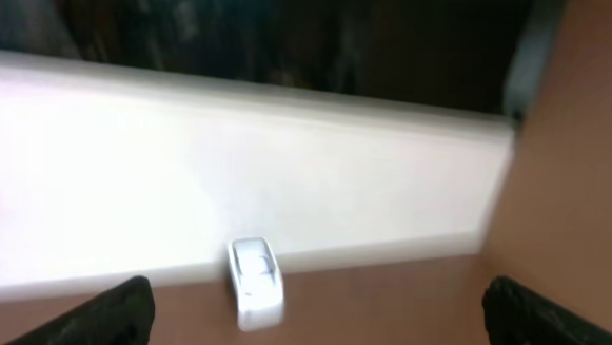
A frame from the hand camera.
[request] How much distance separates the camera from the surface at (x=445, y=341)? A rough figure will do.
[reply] Somewhere near 660 mm.
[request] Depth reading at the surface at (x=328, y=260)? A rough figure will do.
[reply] It's about 828 mm away.
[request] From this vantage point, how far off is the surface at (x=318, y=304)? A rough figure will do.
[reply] It's 685 mm away.
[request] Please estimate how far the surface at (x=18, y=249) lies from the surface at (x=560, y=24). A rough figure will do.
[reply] Estimated: 1249 mm.
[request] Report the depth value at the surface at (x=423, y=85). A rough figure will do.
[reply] It's roughly 864 mm from the lens.
